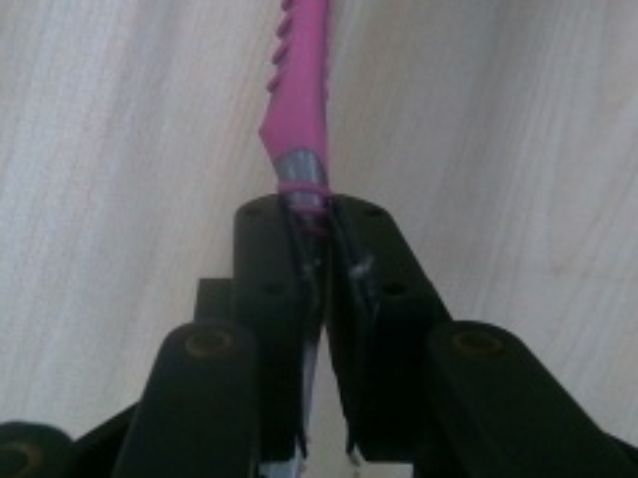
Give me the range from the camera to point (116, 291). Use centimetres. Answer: Somewhere near 14.5 centimetres.
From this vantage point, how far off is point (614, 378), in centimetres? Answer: The camera is 17.4 centimetres from point (614, 378).
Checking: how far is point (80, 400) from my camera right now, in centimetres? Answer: The depth is 14.7 centimetres.
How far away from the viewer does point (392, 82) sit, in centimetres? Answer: Depth: 15.3 centimetres.
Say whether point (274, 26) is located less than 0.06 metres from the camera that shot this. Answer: no
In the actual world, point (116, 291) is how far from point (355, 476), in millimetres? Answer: roughly 78 millimetres
